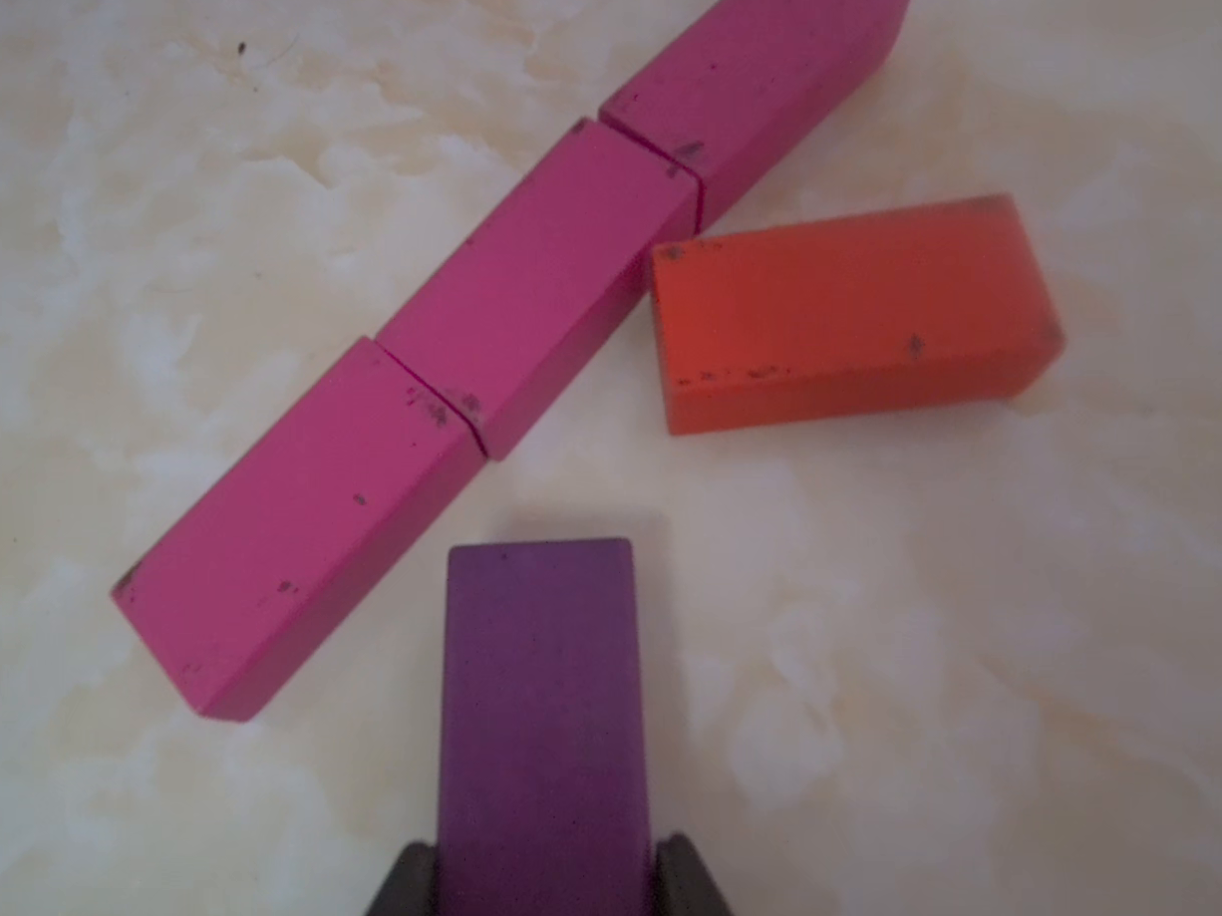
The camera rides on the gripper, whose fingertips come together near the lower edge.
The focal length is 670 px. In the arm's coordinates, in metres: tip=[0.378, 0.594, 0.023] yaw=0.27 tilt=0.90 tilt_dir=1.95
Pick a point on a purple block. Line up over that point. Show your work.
Purple block: at (540, 688)
Spot straight below the gripper: (540, 880)
Offset right in the picture ≈ 0.002 m
Offset up in the picture ≈ 0.023 m
Picture right, in the arm's axes = (cos(yaw), sin(yaw)) = (cos(0.27), sin(0.27)) = (0.964, 0.267)
Picture up, in the arm's axes = (-sin(yaw), cos(yaw)) = (-0.267, 0.964)
Move = offset right · picture right + offset up · picture up = 0.002 · (0.964, 0.267) + 0.023 · (-0.267, 0.964) = (-0.004, 0.023) m
New position = tip + move = (0.378, 0.594) + (-0.004, 0.023) = (0.374, 0.617) m
Distance to move = √((-0.004)² + 0.023²) = 0.023 m
Already lined up (within 0.02 m)? 0.023 ≥ 0.02, so no
